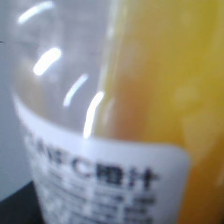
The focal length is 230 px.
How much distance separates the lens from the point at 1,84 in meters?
0.45

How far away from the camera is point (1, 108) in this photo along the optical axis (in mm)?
441

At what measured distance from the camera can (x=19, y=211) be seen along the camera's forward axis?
0.07m

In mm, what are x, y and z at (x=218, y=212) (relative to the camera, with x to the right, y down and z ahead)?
(31, 29, 67)

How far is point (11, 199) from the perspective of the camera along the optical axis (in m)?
0.08

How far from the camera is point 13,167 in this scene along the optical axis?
41.5cm

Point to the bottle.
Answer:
(157, 93)

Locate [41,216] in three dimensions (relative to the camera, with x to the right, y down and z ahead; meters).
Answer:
(-0.021, 0.031, 0.070)

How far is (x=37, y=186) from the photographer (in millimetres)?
84

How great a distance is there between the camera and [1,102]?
44.4 centimetres

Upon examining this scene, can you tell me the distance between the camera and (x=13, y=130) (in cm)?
43.2
